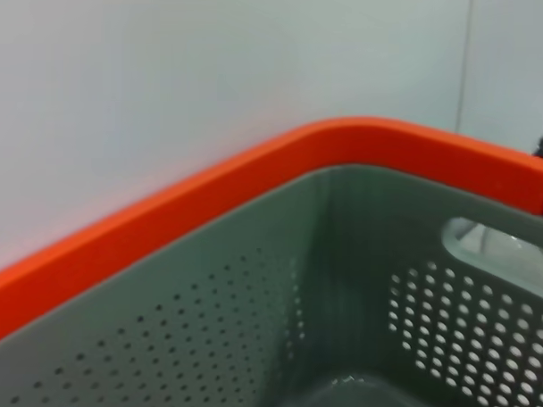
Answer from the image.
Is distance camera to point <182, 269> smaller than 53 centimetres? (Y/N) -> Y
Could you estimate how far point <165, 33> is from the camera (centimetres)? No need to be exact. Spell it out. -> Twenty-two centimetres
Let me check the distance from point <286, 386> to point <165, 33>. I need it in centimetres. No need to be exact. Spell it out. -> Twenty-three centimetres
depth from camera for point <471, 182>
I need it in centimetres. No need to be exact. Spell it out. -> Twenty-five centimetres
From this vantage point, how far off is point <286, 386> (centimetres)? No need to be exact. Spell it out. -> Thirty-five centimetres
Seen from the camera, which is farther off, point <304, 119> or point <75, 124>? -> Point <304, 119>
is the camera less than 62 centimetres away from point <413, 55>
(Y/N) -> Y
